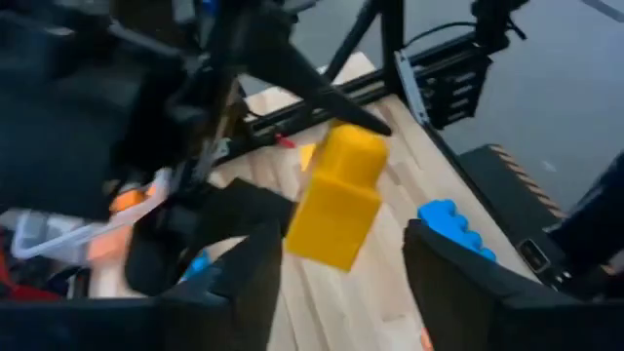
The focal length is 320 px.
Suppose a pointer is wrongly resting on the blue block at (439,214) instead of the yellow plastic block at (341,199). To fix it, should it slide left or right in the picture? -> left
To widen the gap between the yellow plastic block at (341,199) and the blue block at (439,214) by nudging only the blue block at (439,214), which side of the blue block at (439,214) do you touch, left or right, in the camera's view? -> left
